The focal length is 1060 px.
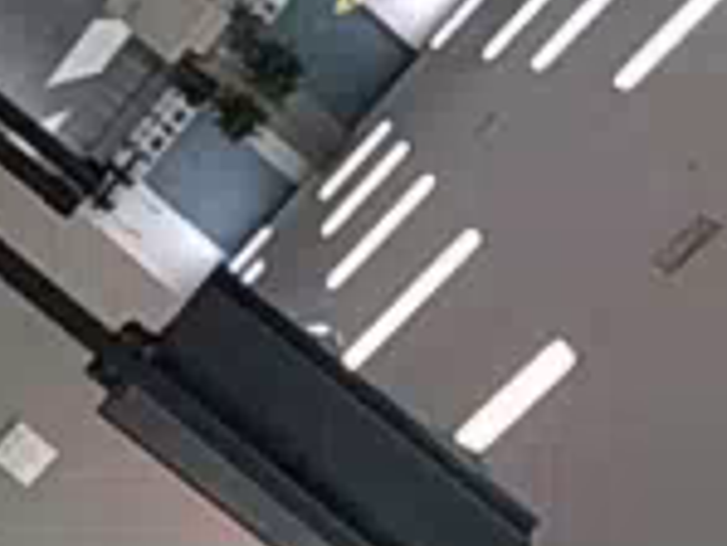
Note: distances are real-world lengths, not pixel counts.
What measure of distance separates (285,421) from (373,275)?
234.62 inches

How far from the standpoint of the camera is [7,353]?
2304 millimetres

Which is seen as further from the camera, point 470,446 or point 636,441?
point 470,446

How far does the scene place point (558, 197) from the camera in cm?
582.2

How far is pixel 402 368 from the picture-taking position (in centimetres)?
585.5

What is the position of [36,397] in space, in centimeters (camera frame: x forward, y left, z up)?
(232.7, 74.6, -28.5)

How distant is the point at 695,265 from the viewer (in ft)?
13.491

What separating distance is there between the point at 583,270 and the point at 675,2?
8.267ft

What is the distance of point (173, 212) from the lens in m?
11.972

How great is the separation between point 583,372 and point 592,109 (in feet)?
8.837

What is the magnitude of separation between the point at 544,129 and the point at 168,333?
5.549 m

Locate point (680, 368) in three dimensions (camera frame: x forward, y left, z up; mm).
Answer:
(3662, -979, -314)

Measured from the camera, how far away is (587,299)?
4623 mm

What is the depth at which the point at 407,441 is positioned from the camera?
1782 mm

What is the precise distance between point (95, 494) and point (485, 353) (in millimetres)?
2919

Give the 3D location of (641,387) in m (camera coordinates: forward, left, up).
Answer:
(3.770, -0.889, -0.389)

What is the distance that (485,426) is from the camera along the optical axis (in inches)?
175.27

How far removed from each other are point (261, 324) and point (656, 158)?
379.4 centimetres

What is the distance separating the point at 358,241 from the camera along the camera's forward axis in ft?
28.752
